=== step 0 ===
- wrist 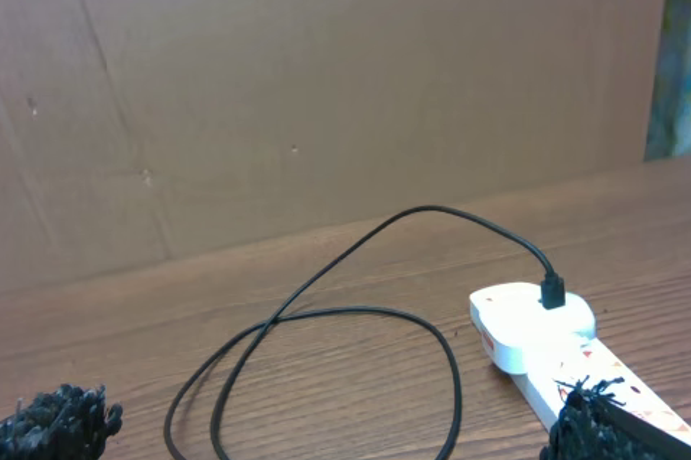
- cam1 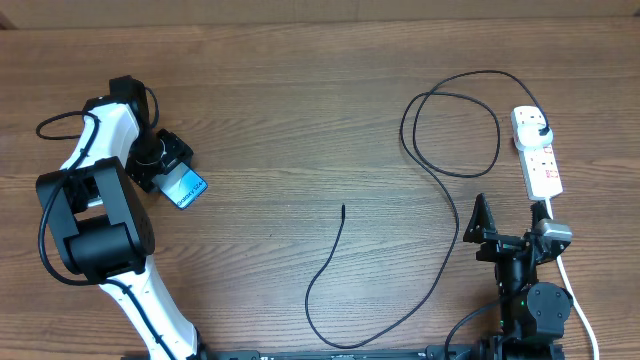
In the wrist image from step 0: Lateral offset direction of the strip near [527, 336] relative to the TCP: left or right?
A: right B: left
A
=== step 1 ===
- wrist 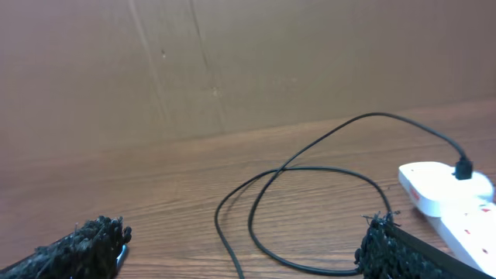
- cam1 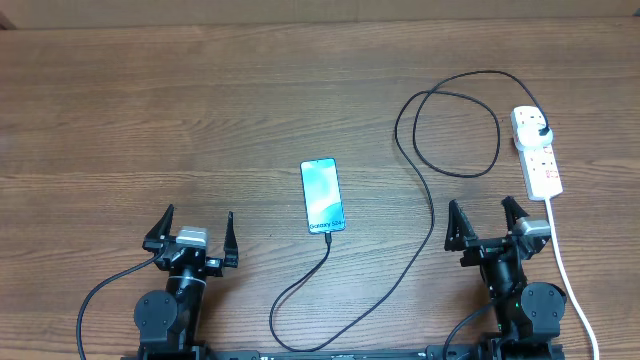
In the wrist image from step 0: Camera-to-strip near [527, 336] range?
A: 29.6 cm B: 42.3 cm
A
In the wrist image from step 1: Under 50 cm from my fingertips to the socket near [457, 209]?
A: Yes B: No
A
